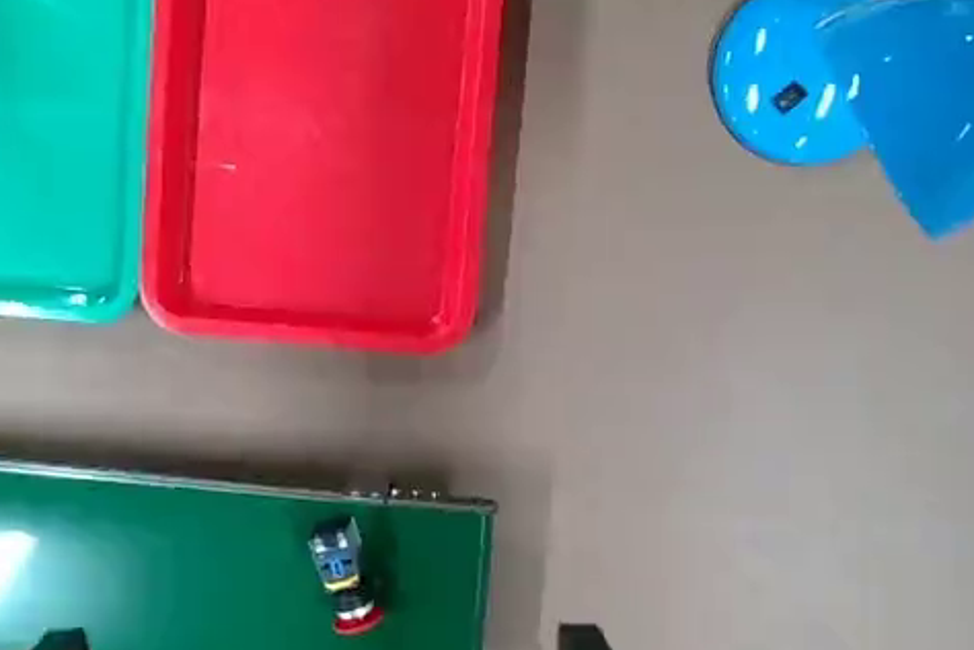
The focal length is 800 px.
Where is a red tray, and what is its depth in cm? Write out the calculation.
Location: (327, 40)
Opposite edges: (153, 108), (489, 133)
Apparent span = √((489 − 153)² + (133 − 108)²) = 337 px
Real span ≈ 25.7 cm
Distance from the camera = focal length × real span ÷ apparent span = 800 × 25.7 ÷ 337 = 61.0 cm
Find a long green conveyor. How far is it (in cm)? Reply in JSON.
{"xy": [188, 574], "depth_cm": 60.5}
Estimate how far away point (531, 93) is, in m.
0.615
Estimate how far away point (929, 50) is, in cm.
31.3
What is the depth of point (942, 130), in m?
0.311
